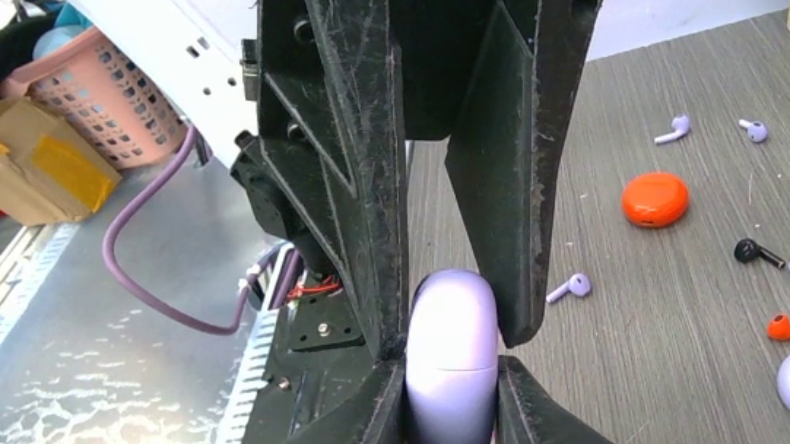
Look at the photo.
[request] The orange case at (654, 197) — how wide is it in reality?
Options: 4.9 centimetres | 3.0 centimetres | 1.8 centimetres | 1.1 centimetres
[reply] 4.9 centimetres
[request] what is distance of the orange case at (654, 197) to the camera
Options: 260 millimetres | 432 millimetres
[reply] 432 millimetres
